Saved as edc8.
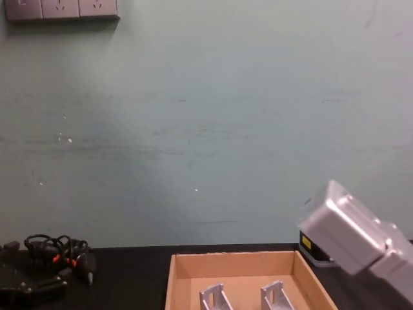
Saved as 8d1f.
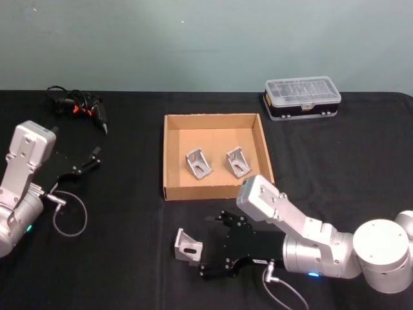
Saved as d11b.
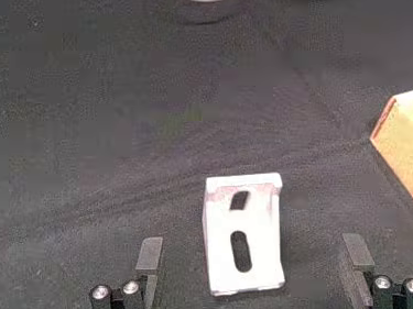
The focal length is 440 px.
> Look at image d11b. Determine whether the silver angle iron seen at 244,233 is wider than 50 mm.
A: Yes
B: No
B
